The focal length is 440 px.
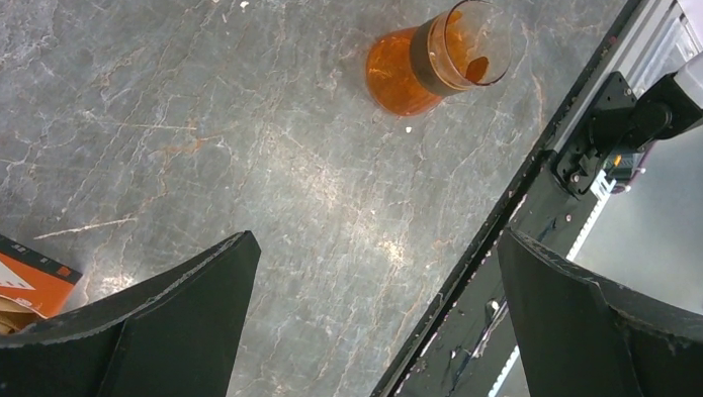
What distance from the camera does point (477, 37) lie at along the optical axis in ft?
1.18

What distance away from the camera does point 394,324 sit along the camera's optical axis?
47.5 cm

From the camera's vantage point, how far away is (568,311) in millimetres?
92

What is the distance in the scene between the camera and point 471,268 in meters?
0.52

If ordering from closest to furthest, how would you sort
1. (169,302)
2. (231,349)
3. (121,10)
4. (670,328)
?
(670,328) < (169,302) < (231,349) < (121,10)

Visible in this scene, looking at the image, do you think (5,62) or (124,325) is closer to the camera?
(124,325)

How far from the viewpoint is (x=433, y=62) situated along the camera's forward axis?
1.180 feet

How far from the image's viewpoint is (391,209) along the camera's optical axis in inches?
18.46

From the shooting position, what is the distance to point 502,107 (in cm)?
52.7

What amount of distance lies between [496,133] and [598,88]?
0.663 ft

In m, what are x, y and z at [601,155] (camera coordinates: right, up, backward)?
(0.348, 0.060, -0.581)

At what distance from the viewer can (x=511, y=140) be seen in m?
0.54

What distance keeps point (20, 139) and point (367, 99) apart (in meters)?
0.29

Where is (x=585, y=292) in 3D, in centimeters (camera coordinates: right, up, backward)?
(4.8, -2.0, -8.8)

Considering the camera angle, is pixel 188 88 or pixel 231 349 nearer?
pixel 231 349

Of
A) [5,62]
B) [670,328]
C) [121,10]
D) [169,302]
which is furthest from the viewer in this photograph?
[121,10]

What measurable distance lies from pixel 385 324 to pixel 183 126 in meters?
0.28

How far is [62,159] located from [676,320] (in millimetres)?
397

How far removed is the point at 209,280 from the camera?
0.11 meters

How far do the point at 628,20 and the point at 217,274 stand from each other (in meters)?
0.76

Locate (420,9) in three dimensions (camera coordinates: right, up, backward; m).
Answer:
(0.077, 0.211, -0.475)

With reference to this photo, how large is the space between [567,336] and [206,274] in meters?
0.08
